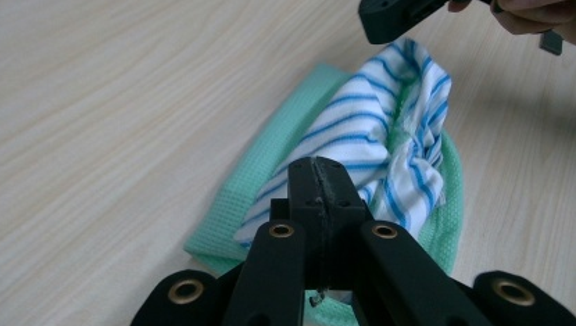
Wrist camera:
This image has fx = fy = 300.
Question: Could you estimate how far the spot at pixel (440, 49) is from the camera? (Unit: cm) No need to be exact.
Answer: Looks like 30 cm.

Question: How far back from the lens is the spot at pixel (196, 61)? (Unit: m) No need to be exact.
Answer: Somewhere near 0.24 m.

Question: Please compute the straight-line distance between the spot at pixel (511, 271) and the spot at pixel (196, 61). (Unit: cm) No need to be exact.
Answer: Around 26 cm, point to point.

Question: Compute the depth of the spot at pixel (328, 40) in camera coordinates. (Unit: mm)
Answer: Looks like 276 mm.

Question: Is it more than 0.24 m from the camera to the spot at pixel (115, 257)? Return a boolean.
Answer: false

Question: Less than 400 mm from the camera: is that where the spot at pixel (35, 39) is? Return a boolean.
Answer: true

